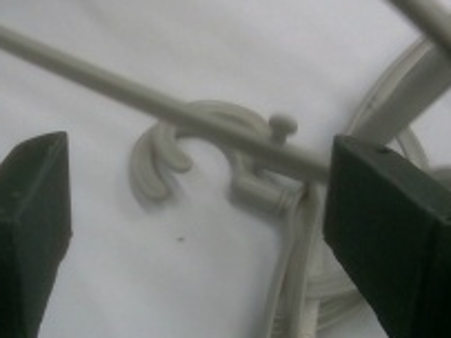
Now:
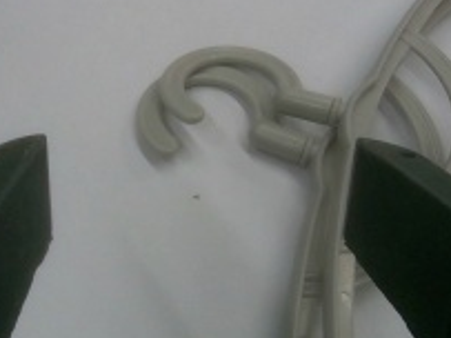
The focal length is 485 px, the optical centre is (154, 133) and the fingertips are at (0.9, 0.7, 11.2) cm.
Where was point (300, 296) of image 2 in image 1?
[269, 335]
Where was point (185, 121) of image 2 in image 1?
[174, 169]
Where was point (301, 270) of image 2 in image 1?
[271, 311]
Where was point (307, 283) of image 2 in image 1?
[276, 324]
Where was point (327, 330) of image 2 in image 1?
out of view
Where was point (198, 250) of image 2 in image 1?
[181, 289]
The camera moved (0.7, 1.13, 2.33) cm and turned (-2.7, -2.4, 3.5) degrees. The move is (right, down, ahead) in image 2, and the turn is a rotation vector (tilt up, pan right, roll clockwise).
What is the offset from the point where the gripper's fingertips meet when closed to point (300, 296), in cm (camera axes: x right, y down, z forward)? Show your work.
Match in image 1: (269, 335)
Lens distortion: small
Without the rotation = (269, 335) rotated by (2.7, 2.4, -3.5) degrees = (300, 303)
Disparity in y = 303 - 296 = 7 px, too small to triangulate
Depth ≈ 17.4 cm
Right of the camera = (x - centre x) · depth / focal length = (300 - 154) · 17.4 / 485 = 5.2 cm
Down from the camera = (y - centre y) · depth / focal length = (296 - 133) · 17.4 / 485 = 5.8 cm
Offset = (right, down, depth) - fingertips = (5.2, 5.8, 17.4) - (0.9, 0.7, 11.2) = (4.3, 5.1, 6.2) cm
Is that point where the fingertips would close? no
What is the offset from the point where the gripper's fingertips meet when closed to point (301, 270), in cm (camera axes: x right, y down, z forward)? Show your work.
Match in image 1: (271, 311)
Lens distortion: small, but the shift is too small to rely on once the turn is undone
Depth ≈ 18.1 cm
Right of the camera = (x - centre x) · depth / focal length = (301 - 154) · 18.1 / 485 = 5.5 cm
Down from the camera = (y - centre y) · depth / focal length = (270 - 133) · 18.1 / 485 = 5.1 cm
Offset = (right, down, depth) - fingertips = (5.5, 5.1, 18.1) - (0.9, 0.7, 11.2) = (4.6, 4.4, 6.9) cm
Is that point where the fingertips would close? no
